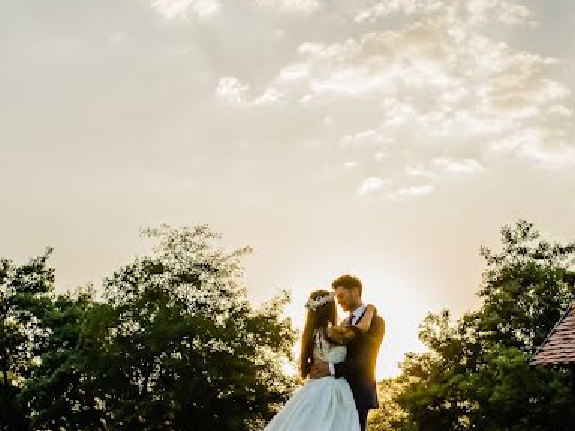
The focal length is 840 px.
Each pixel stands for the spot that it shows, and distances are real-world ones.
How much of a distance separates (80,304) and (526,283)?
2657 centimetres

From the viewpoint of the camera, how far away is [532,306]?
4141cm

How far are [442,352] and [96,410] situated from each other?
2008cm

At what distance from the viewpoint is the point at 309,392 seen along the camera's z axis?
10.9m

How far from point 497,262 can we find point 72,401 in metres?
24.9

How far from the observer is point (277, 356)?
1870 inches

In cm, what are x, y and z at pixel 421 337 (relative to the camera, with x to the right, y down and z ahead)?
(704, 641, 4332)

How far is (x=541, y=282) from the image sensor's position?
137 feet

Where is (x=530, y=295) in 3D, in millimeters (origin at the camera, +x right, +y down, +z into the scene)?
(12238, 4042, 41489)

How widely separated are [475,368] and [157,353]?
16.6m

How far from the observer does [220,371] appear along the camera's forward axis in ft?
145

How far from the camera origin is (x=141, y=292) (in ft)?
154

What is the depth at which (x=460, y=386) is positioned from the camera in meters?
37.4

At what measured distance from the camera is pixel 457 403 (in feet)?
136

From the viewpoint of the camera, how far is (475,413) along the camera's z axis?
37.9 meters

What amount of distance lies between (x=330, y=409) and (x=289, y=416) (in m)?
0.56

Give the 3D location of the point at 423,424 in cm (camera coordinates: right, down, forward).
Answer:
(680, 1047, 4103)
